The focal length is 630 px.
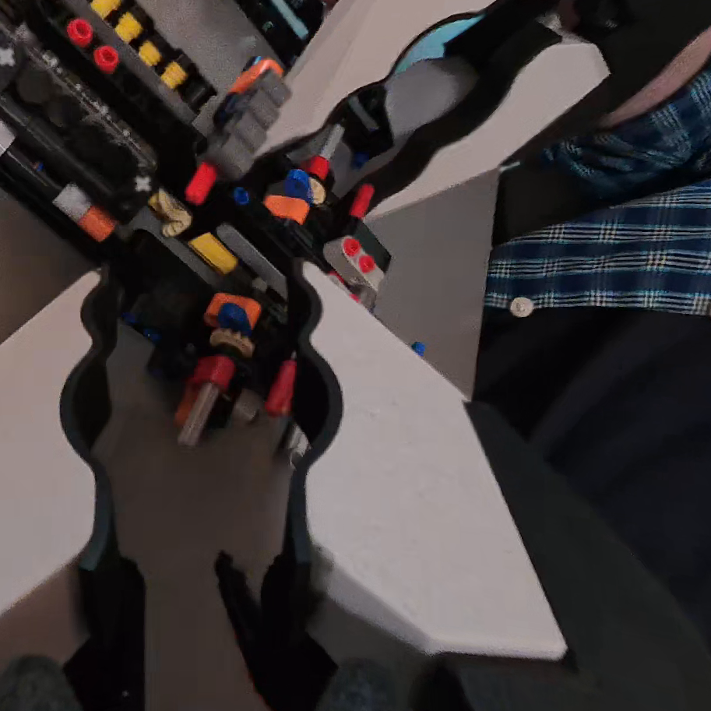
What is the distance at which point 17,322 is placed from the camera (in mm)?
145

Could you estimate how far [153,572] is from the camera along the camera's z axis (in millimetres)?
164

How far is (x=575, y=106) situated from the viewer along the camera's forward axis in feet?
0.728

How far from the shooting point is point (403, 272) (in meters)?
0.287

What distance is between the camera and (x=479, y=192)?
0.354 meters

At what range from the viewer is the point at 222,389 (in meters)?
0.169

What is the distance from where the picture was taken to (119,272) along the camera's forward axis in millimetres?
160
